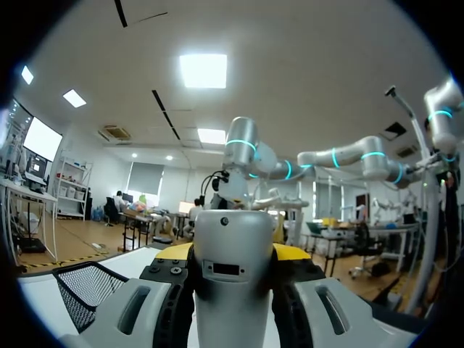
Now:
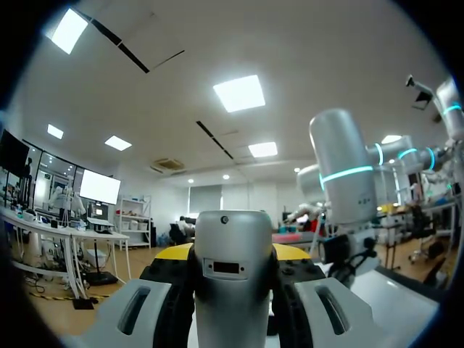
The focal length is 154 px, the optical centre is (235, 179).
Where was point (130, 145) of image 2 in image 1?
[84, 103]
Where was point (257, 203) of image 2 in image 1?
[196, 191]
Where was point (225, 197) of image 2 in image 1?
[165, 179]
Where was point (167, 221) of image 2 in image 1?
[104, 194]
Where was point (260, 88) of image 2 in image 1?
[225, 70]
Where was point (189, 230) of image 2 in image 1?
[124, 207]
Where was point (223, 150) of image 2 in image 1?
[172, 128]
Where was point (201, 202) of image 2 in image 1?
[141, 180]
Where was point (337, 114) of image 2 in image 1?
moved
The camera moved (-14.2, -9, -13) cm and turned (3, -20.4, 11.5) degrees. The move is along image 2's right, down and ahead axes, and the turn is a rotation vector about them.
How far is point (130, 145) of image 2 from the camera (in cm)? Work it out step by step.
Match in image 1: (84, 103)
Lens distortion: too large to triangulate
Depth ≈ 296.8 cm
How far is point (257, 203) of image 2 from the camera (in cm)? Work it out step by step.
Match in image 1: (196, 191)
Lens distortion: small
Corrected for the turn = (196, 191) rotated by (-3, 20.4, -11.5) degrees = (255, 201)
Disparity in x = 255 - 257 = -2 px, too small to triangulate
Depth ≈ 506.8 cm
